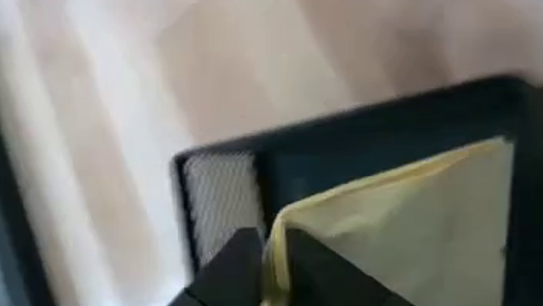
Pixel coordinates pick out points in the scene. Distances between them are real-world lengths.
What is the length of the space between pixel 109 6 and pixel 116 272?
0.469ft

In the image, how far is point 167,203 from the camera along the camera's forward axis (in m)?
0.243

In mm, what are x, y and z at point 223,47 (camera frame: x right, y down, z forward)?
(-22, -46, 219)

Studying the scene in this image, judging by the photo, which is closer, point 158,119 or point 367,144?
point 367,144

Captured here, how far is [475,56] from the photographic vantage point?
6.49 inches

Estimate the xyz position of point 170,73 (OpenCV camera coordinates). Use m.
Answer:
(-0.049, -0.038, 0.237)

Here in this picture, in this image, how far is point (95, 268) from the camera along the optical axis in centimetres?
27.6

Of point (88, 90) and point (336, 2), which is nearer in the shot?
point (336, 2)

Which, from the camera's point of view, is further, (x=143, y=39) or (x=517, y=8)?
(x=143, y=39)

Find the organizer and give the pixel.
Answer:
(218,195)

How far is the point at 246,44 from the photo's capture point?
0.213m

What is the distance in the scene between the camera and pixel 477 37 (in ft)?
0.539

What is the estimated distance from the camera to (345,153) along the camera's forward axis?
0.620ft

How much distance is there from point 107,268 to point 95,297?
23 millimetres

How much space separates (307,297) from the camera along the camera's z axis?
0.080m

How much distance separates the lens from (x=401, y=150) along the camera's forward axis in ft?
0.587

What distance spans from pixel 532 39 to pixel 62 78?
9.35 inches

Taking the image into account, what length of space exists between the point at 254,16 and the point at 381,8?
54 mm
